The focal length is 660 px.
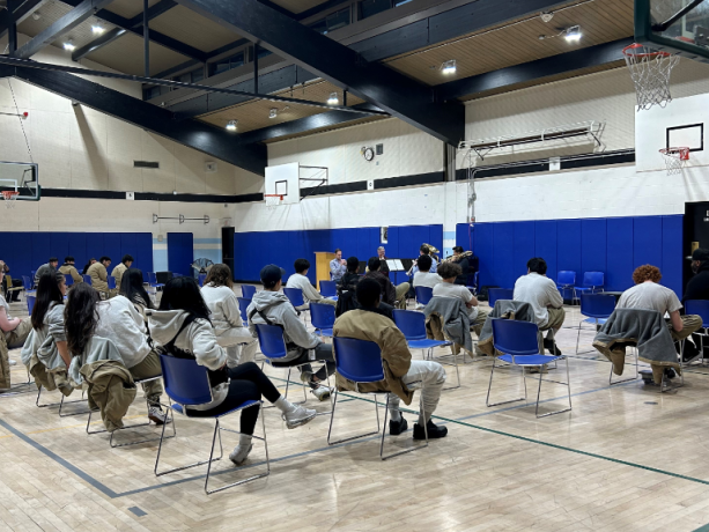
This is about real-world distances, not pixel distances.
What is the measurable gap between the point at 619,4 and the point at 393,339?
928 cm

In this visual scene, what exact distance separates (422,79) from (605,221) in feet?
17.0

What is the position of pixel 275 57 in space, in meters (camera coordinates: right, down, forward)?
(-1.90, -5.04, 15.89)

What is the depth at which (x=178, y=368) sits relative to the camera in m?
3.80

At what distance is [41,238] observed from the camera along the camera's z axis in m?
20.2

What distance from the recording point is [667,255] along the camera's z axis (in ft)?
43.3

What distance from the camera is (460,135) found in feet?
54.2

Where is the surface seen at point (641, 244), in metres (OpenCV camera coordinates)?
(5.71, -0.43, 13.53)

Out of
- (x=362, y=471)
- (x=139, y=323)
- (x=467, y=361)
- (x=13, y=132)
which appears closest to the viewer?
(x=362, y=471)

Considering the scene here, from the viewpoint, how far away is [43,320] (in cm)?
538

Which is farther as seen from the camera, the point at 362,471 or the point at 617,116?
the point at 617,116

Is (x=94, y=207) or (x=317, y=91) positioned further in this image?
(x=94, y=207)

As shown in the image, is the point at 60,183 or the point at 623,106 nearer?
the point at 623,106

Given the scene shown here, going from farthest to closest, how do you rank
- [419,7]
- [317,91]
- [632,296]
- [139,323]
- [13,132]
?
[13,132] → [317,91] → [419,7] → [632,296] → [139,323]

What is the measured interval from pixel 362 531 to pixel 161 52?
18.6m

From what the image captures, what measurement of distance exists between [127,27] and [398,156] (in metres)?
8.11

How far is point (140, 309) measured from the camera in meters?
7.21

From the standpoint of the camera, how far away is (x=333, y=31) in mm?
14222

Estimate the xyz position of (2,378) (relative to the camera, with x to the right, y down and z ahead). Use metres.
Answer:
(-3.29, 1.06, 6.03)

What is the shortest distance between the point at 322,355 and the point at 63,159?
58.0ft

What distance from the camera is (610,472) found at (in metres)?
4.02

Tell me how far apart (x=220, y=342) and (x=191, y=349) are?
1.02m

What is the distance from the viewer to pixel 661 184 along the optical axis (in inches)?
520
